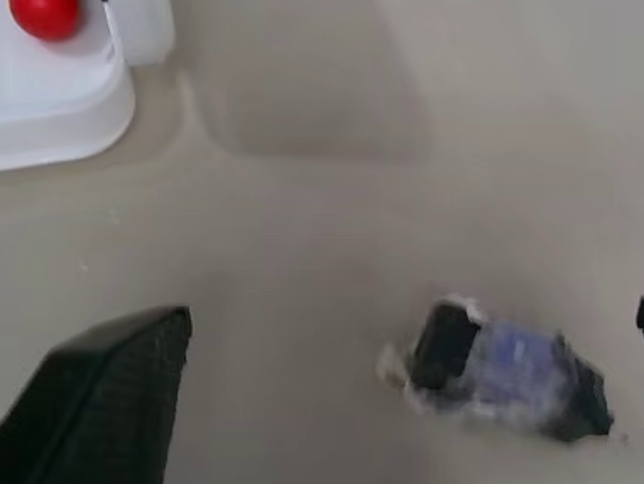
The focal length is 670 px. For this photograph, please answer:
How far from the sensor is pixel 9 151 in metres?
0.14

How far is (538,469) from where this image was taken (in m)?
0.12

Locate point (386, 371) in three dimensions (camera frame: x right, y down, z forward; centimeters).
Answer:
(1.2, 2.5, 12.7)

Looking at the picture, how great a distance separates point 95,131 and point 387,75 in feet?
0.27

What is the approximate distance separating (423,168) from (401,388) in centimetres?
6.4

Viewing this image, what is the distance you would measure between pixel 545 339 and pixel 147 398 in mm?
75

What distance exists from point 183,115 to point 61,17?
3.5 cm

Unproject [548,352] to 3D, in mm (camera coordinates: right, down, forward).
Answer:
(42, 20, 120)

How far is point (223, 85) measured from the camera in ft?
0.57

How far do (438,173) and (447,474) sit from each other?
0.08 meters

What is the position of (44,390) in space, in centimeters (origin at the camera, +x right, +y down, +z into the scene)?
(-2.8, 1.5, 6.8)

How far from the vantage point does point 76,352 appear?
0.244ft

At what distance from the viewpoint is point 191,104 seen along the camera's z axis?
0.17 meters

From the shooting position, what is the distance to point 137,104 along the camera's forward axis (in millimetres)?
166

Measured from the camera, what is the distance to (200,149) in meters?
0.16

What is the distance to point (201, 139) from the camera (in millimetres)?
163

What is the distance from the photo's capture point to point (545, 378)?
0.383 ft
